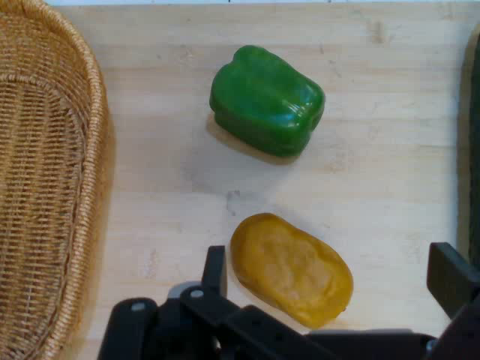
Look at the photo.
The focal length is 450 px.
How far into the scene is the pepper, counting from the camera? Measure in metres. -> 0.340 meters.
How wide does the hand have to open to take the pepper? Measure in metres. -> 0.086 meters.
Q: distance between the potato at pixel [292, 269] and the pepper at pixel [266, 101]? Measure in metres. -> 0.125 meters.
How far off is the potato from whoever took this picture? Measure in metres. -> 0.308 meters.
